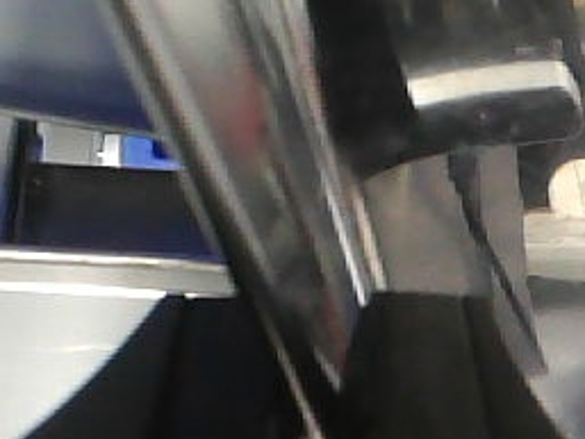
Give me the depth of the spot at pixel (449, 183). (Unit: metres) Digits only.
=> 0.170
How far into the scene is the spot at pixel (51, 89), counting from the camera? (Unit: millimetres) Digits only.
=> 260
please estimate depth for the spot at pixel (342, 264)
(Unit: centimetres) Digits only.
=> 13.8
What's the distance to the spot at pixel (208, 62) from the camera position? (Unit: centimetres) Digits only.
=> 12.4
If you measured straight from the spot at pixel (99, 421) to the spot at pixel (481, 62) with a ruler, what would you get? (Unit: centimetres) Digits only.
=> 9.4
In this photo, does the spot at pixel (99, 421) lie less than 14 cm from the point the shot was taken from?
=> Yes
